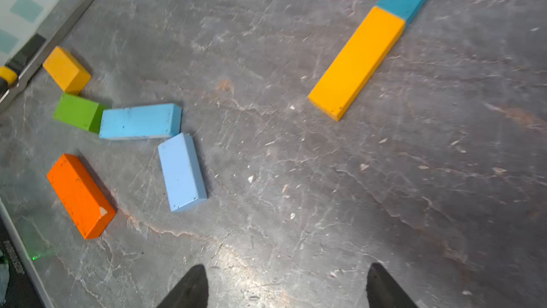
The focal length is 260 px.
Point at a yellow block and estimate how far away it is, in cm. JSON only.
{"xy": [360, 56], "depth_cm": 20.4}
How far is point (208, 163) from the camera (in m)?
0.238
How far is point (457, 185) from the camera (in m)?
0.180
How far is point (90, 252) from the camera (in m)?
0.250
